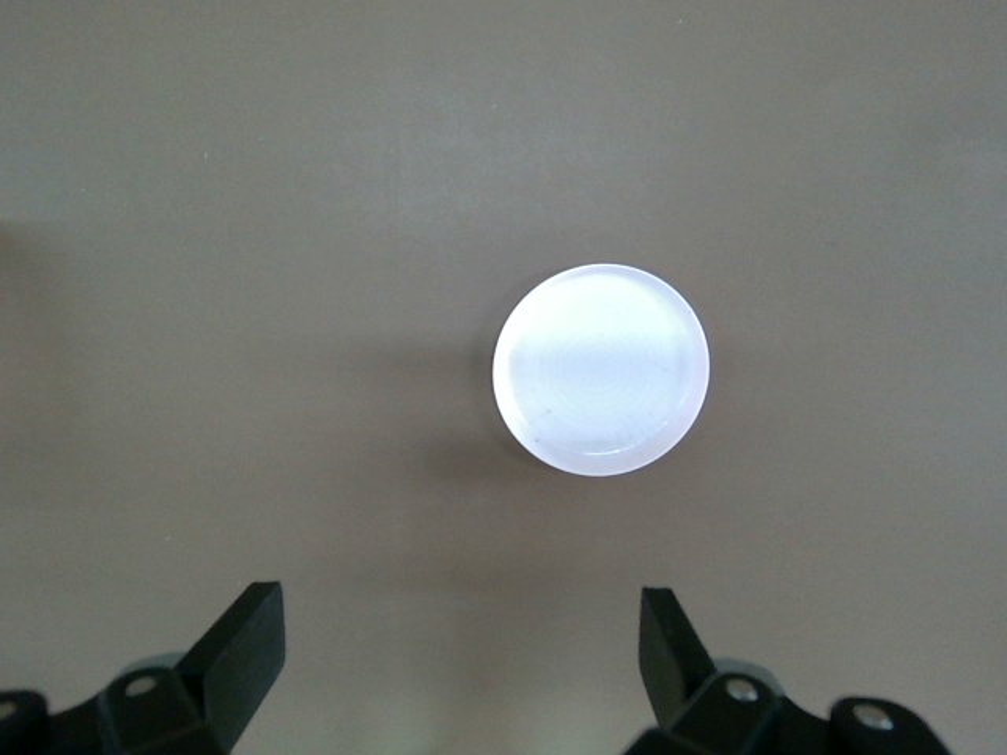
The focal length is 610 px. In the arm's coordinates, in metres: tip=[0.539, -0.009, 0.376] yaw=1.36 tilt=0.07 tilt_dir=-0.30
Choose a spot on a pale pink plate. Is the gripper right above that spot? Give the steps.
Pale pink plate: at (598, 370)
Going straight down, the gripper lands at: (493, 370)
Error right in the image: about 0.092 m
Error up in the image: about -0.003 m
Image right, in the arm's axes = (cos(yaw), sin(yaw)) = (cos(1.36), sin(1.36)) = (0.209, 0.978)
Image up, in the arm's axes = (-sin(yaw), cos(yaw)) = (-0.978, 0.209)
Move = error right * image right + error up * image up = 0.092 * (0.209, 0.978) + (-0.003) * (-0.978, 0.209) = (0.022, 0.089) m
Goal = tip + move = (0.539, -0.009) + (0.022, 0.089) = (0.561, 0.080) m
Distance to move = sqrt(0.022^2 + 0.089^2) = 0.092 m
Lined up (within 0.02 m)? 0.092 >= 0.02, so no
